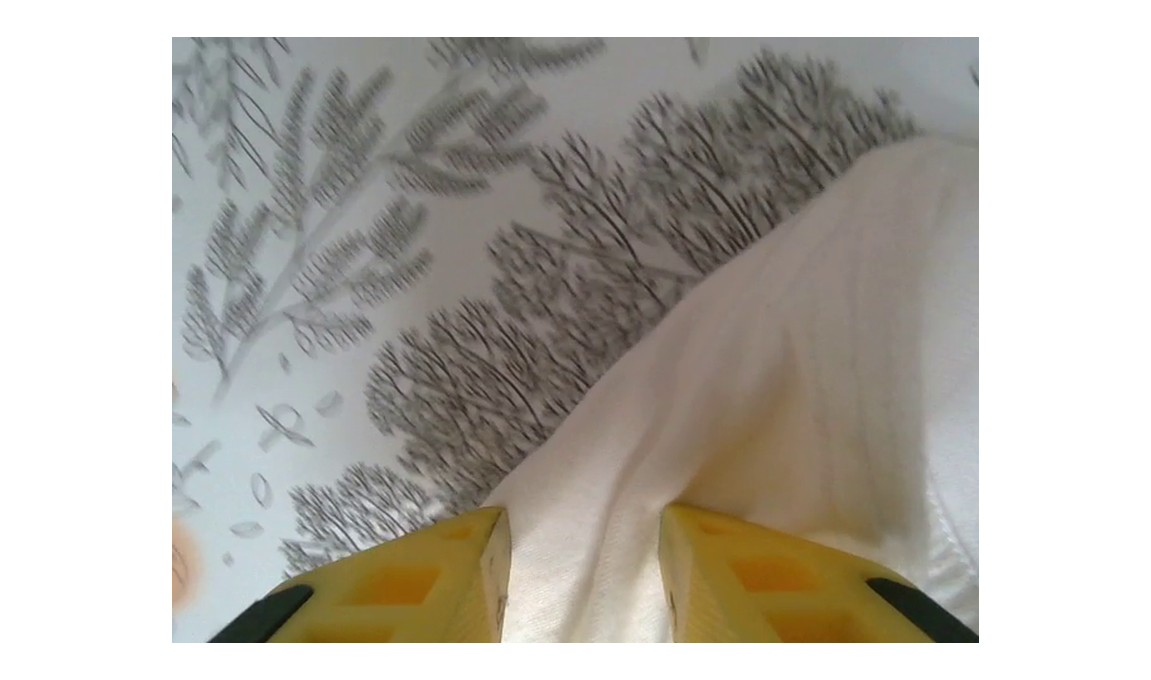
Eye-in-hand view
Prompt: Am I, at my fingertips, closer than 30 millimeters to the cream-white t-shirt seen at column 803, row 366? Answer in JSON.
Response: {"answer": false}

